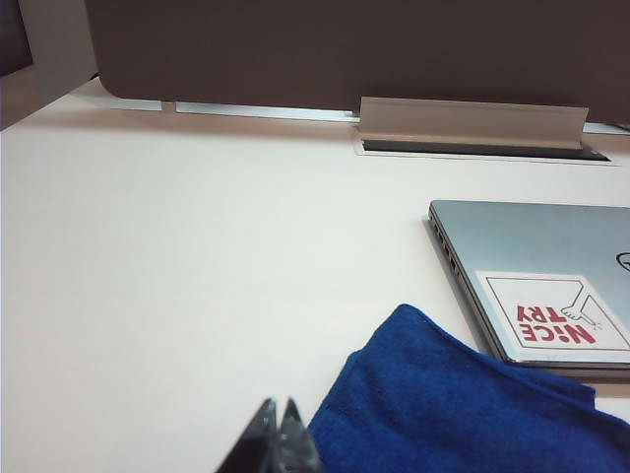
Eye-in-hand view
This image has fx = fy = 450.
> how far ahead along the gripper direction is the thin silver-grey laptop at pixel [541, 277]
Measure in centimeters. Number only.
24.1
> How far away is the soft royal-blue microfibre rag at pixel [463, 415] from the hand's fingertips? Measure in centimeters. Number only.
19.0
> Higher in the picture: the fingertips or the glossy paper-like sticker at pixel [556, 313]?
the glossy paper-like sticker at pixel [556, 313]
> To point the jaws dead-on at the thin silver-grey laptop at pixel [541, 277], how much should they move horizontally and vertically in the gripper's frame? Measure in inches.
right: 7.3, down: 4.9
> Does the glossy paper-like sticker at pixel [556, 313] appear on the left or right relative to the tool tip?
right
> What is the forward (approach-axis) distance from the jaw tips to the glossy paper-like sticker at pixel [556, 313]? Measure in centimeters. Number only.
19.6
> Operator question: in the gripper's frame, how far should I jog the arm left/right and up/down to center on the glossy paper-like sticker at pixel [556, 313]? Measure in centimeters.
right: 17.7, down: 12.8
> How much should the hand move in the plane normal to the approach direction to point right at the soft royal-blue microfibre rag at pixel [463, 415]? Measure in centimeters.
right: 8.7, down: 13.0
